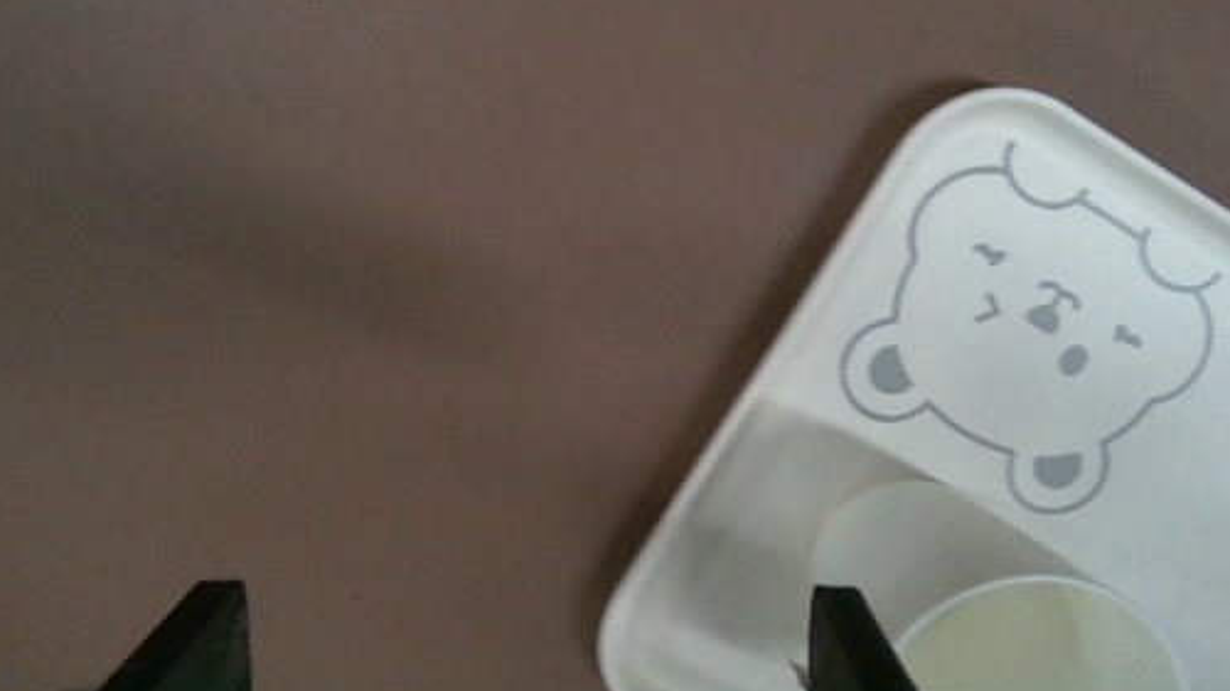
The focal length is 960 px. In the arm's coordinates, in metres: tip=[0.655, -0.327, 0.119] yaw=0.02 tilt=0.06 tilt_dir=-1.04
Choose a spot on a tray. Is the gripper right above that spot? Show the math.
Tray: at (1041, 328)
Going straight down, the gripper lands at: (541, 423)
Error right in the image ≈ 0.151 m
Error up in the image ≈ 0.025 m
Image right, in the arm's axes = (cos(yaw), sin(yaw)) = (cos(0.02), sin(0.02)) = (1.000, 0.020)
Image up, in the arm's axes = (-sin(yaw), cos(yaw)) = (-0.020, 1.000)
Move = error right × image right + error up × image up = 0.151 × (1.000, 0.020) + 0.025 × (-0.020, 1.000) = (0.150, 0.028) m
Goal = tip + move = (0.655, -0.327) + (0.150, 0.028) = (0.805, -0.299) m
Length of the move = √(0.150² + 0.028²) = 0.153 m
Lined up (within 0.02 m)? 0.153 ≥ 0.02, so no
